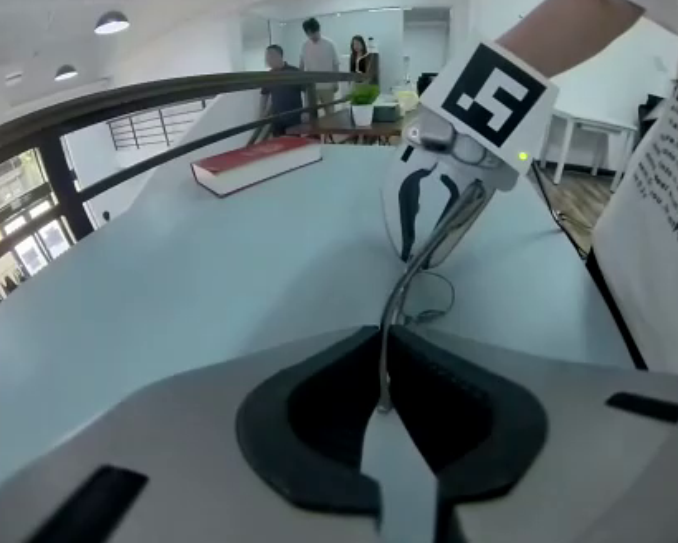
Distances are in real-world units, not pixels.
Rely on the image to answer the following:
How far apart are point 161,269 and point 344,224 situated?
0.855 ft

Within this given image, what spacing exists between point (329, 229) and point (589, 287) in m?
0.333

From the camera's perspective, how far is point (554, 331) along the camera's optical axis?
0.175m

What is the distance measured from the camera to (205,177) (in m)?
0.480

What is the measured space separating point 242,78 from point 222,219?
2.713 ft

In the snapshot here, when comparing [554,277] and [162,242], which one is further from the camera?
[162,242]

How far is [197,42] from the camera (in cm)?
289.9

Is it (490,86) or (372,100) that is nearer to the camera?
(490,86)

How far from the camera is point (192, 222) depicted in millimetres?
405

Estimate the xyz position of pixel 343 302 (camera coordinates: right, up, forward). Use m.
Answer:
(0.004, -0.030, 0.248)

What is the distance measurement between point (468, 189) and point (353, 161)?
1.440 ft

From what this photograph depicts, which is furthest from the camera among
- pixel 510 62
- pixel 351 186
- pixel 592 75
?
pixel 592 75

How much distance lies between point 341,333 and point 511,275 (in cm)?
18.9

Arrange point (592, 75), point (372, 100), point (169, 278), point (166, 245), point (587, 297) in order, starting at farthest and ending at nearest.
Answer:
point (592, 75)
point (372, 100)
point (166, 245)
point (169, 278)
point (587, 297)

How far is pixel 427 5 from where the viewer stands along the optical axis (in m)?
2.473

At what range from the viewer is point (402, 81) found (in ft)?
12.675

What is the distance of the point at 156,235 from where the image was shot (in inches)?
15.15

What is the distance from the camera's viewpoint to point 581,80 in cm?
163.5

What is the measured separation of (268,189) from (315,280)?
288 mm

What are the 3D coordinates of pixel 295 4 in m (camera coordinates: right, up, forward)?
(-0.991, 4.375, 2.730)

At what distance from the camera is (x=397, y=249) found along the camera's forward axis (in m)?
0.236

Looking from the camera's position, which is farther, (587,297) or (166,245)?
(166,245)

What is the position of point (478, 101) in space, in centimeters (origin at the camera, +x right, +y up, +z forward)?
(8.9, 10.7, 11.9)
